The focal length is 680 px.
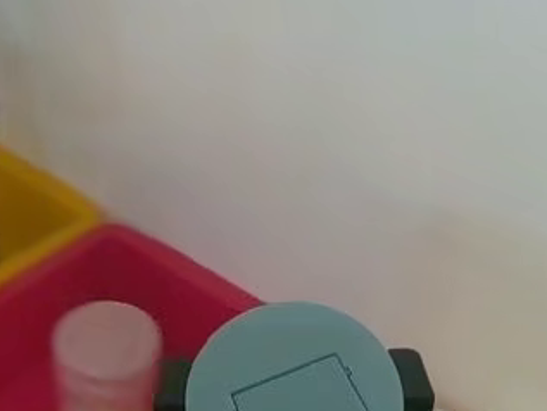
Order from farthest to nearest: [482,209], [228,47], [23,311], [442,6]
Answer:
[23,311]
[228,47]
[482,209]
[442,6]

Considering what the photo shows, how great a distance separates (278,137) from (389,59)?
0.072 meters

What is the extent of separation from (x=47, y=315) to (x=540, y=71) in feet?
0.953

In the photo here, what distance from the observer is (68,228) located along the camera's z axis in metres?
0.407

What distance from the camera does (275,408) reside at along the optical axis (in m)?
0.149

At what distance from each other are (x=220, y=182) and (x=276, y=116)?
0.191 ft

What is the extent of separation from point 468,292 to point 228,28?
6.48 inches

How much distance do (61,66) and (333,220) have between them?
189mm

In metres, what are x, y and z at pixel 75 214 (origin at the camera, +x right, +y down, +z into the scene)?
(-0.125, 0.006, 0.425)

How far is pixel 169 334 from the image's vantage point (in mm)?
418

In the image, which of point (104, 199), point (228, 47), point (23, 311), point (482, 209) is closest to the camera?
point (482, 209)

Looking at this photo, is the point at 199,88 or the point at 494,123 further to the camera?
the point at 199,88

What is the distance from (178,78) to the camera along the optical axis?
352 mm

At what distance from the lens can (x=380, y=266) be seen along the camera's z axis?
0.331m

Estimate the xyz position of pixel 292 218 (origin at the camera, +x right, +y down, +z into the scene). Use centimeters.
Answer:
(1.0, 0.7, 34.9)

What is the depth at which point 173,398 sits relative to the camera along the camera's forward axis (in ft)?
0.511

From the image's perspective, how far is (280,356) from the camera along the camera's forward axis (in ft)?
0.515

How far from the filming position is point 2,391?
0.382 meters

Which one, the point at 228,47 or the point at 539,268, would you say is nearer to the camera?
the point at 539,268

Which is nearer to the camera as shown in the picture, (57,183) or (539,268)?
(539,268)

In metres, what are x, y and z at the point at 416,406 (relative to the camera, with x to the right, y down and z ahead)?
(0.033, 0.046, 0.154)

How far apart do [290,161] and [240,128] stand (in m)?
0.031

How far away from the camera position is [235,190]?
0.363 meters
